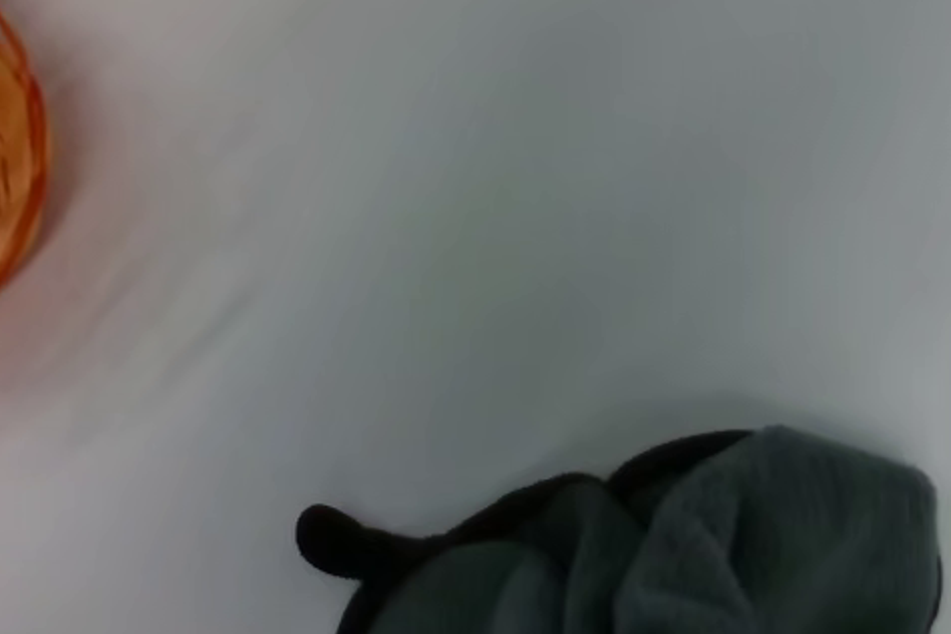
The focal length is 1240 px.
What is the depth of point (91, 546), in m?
0.33
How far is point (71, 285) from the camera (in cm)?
33.5
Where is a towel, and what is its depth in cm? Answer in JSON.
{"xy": [715, 612], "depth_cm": 24.6}
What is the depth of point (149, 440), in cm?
33.3
